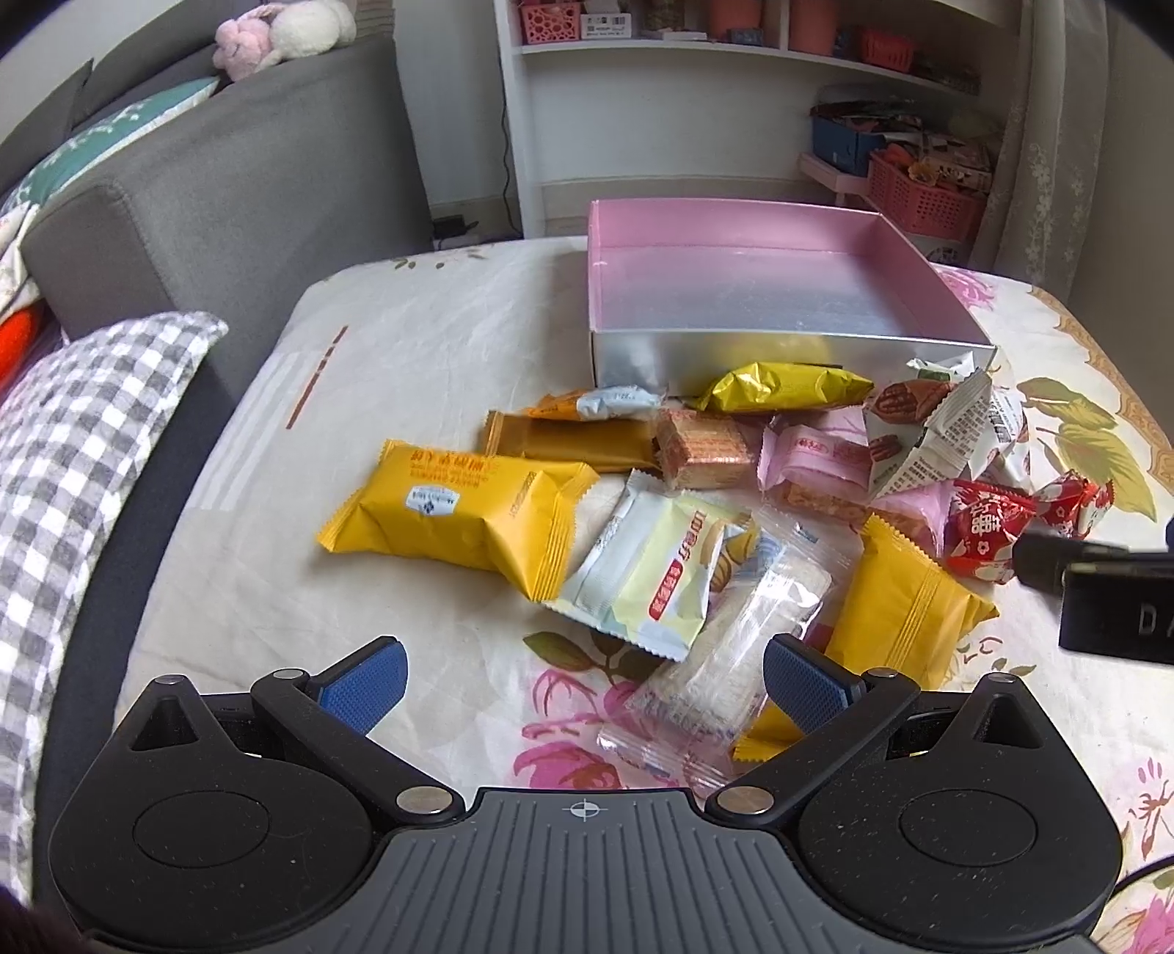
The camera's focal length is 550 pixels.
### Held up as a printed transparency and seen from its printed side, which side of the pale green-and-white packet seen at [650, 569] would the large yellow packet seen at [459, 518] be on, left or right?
left

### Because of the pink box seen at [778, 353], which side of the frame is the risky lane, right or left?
right

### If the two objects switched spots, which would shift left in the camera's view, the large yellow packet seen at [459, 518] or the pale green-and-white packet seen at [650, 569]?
the pale green-and-white packet

